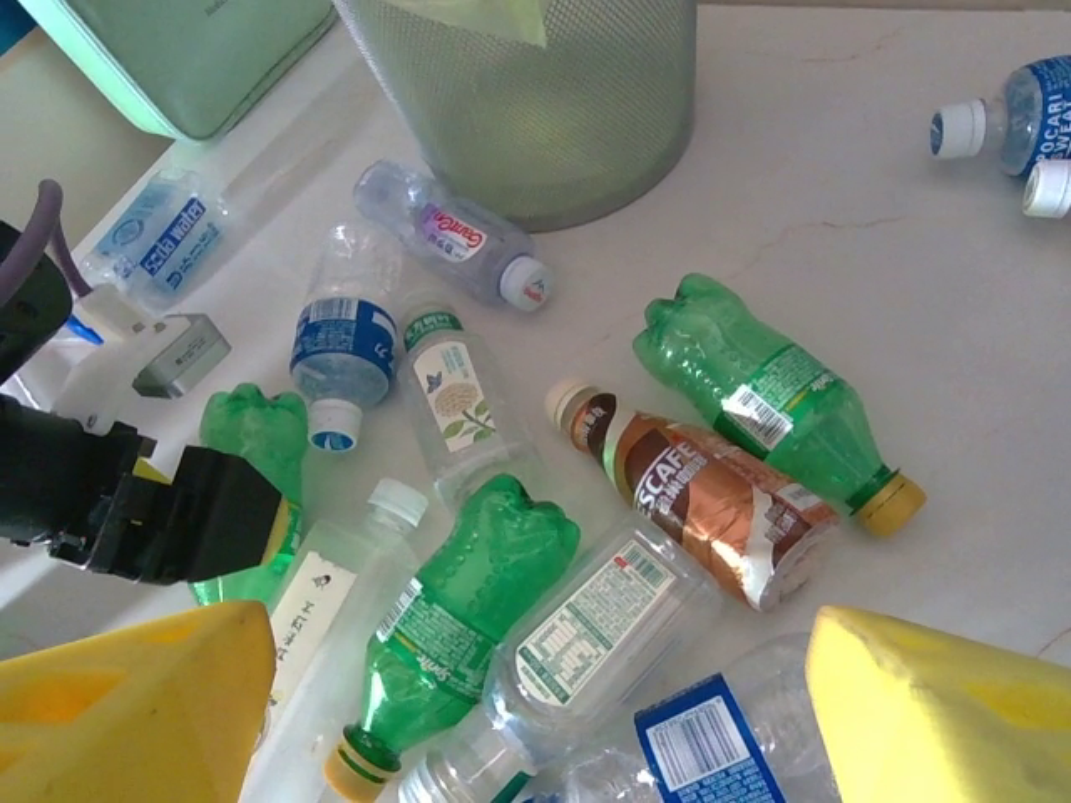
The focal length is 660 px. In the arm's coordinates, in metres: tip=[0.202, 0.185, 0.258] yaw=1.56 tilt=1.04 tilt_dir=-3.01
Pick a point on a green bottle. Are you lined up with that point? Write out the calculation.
Green bottle: pixel (511, 544)
Spot straight below the gripper: (658, 742)
Offset right in the picture ~ -0.061 m
Offset up in the picture ~ 0.084 m
Picture right, in the arm's axes = (cos(yaw), sin(yaw)) = (cos(1.56), sin(1.56)) = (0.011, 1.000)
Picture up, in the arm's axes = (-sin(yaw), cos(yaw)) = (-1.000, 0.011)
Move = offset right * picture right + offset up * picture up = -0.061 * (0.011, 1.000) + 0.084 * (-1.000, 0.011) = (-0.085, -0.060) m
Goal = tip + move = (0.202, 0.185) + (-0.085, -0.060) = (0.117, 0.125) m
Length of the move = sqrt((-0.085)**2 + (-0.060)**2) = 0.104 m
Lined up (within 0.02 m)? 0.104 >= 0.02, so no
